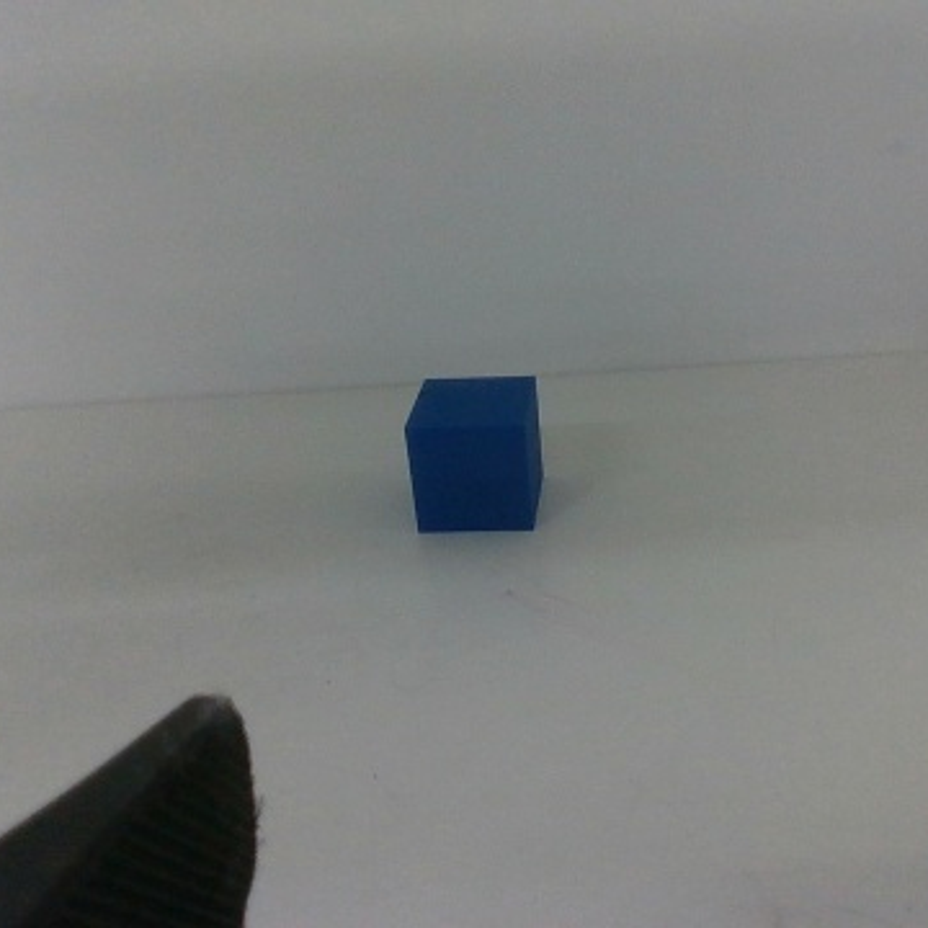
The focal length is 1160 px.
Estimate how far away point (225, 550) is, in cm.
50.3
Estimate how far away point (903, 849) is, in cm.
31.8
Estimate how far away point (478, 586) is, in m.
0.46
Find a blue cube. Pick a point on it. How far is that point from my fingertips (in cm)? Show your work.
Where the fingertips would meet: at (598, 784), depth: about 11.9 cm
Blue cube: at (475, 452), depth: about 47.5 cm
Ahead = object depth - fingertip depth = 47.5 - 11.9 = 35.6 cm
Right of the fingertips: about -2.8 cm
Down from the fingertips: about -3.9 cm
Total distance = sqrt(ahead^2 + right^2 + down^2) = sqrt(35.6^2 + (-2.8)^2 + (-3.9)^2) = 35.9 cm
